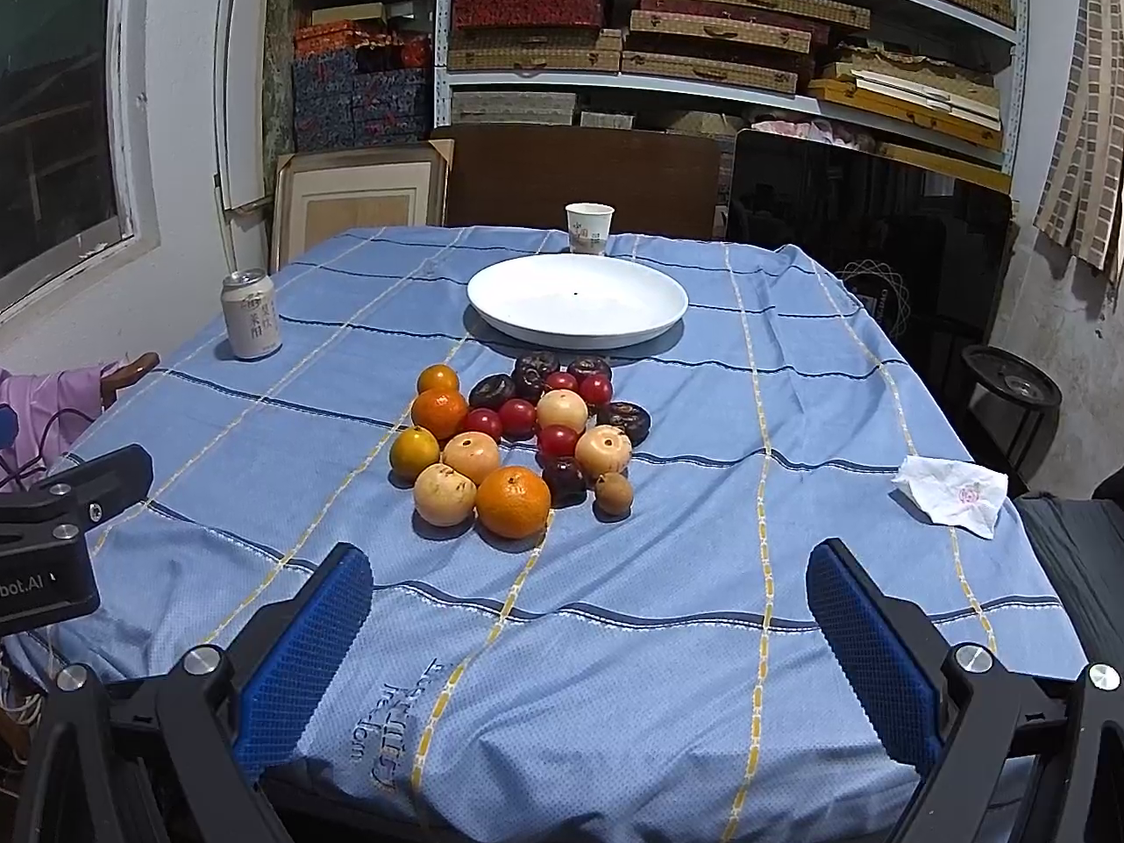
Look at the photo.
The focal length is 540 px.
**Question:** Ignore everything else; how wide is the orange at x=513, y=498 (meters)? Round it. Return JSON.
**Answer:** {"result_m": 0.05}

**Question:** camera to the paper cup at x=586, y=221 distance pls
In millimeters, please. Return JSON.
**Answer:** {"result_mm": 768}

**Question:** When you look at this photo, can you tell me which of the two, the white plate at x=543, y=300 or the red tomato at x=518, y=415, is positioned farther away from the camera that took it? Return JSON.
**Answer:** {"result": "white plate"}

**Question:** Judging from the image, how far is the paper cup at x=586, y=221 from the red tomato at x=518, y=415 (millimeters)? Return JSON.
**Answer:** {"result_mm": 441}

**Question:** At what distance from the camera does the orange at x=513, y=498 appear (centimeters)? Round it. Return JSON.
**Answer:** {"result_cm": 32}

